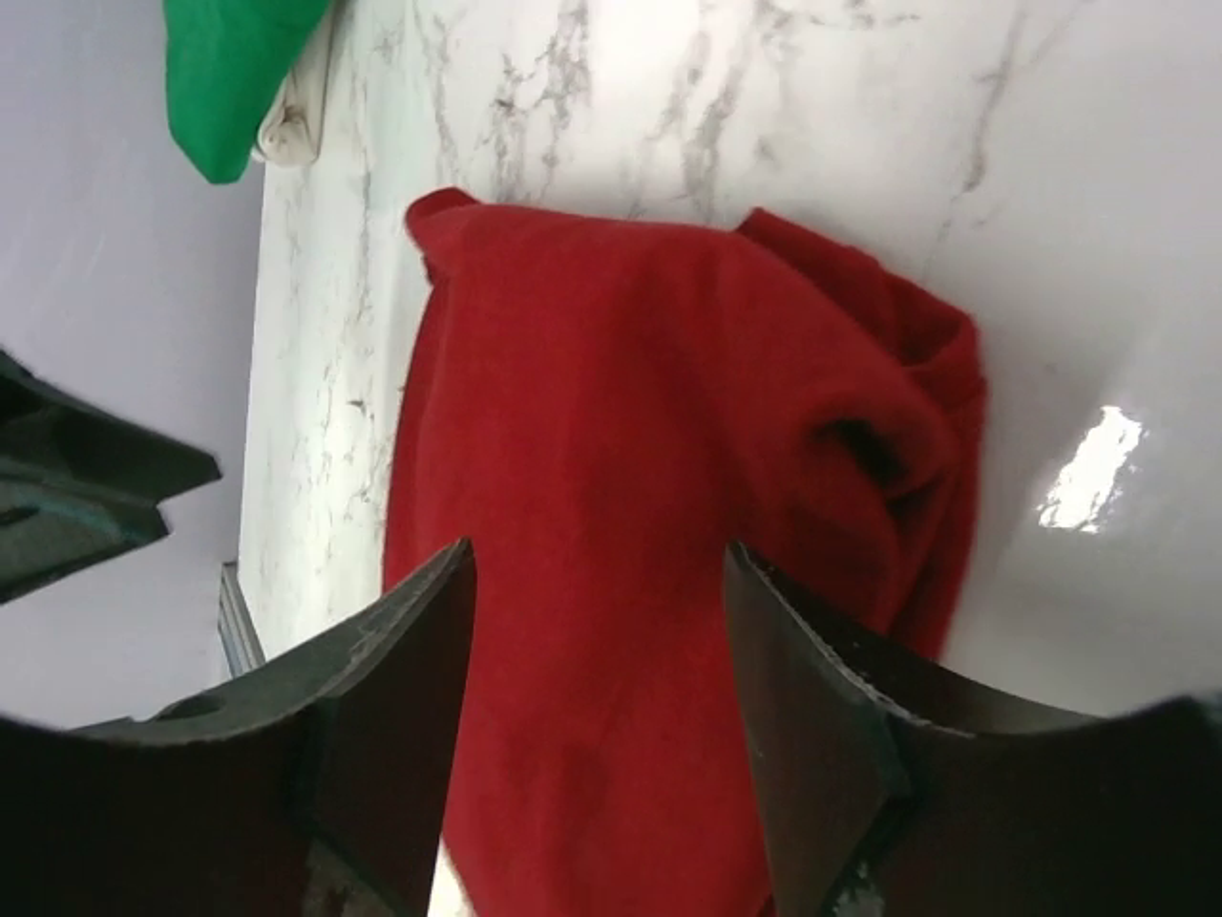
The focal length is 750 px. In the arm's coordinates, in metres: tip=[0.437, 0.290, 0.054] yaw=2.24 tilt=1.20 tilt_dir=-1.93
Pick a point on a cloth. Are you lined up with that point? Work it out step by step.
Cloth: at (650, 478)
Where the gripper would land if lowered straight down: (648, 561)
Offset right in the image ≈ 0.002 m
Offset up in the image ≈ 0.017 m
Image right, in the arm's axes = (cos(yaw), sin(yaw)) = (cos(2.24), sin(2.24)) = (-0.620, 0.784)
Image up, in the arm's axes = (-sin(yaw), cos(yaw)) = (-0.784, -0.620)
Move = offset right × image right + offset up × image up = 0.002 × (-0.620, 0.784) + 0.017 × (-0.784, -0.620) = (-0.015, -0.009) m
Target = tip + move = (0.437, 0.290) + (-0.015, -0.009) = (0.422, 0.281) m
Distance to move = √((-0.015)² + (-0.009)²) = 0.017 m
Lined up (within 0.02 m)? 0.017 < 0.02, so yes
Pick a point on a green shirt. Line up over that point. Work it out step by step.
Green shirt: at (230, 67)
Where the gripper would land if lowered straight down: (648, 561)
Offset right in the image ≈ -0.327 m
Offset up in the image ≈ 0.257 m
Image right, in the arm's axes = (cos(yaw), sin(yaw)) = (cos(2.24), sin(2.24)) = (-0.620, 0.784)
Image up, in the arm's axes = (-sin(yaw), cos(yaw)) = (-0.784, -0.620)
Move = offset right × image right + offset up × image up = -0.327 × (-0.620, 0.784) + 0.257 × (-0.784, -0.620) = (0.001, -0.416) m
Target = tip + move = (0.437, 0.290) + (0.001, -0.416) = (0.438, -0.126) m
Distance to move = √(0.001² + (-0.416)²) = 0.416 m
Already lined up (within 0.02 m)? 0.416 ≥ 0.02, so no
